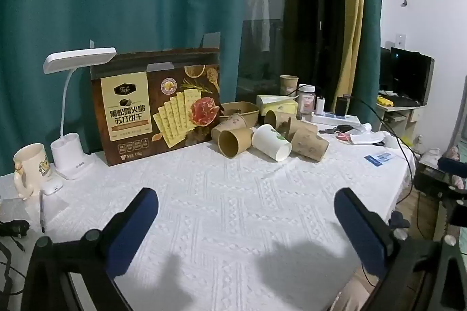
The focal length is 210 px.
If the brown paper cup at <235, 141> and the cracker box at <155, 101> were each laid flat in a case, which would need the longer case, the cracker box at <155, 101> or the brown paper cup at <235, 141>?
the cracker box
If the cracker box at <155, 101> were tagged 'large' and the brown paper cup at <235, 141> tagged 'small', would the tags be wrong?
no
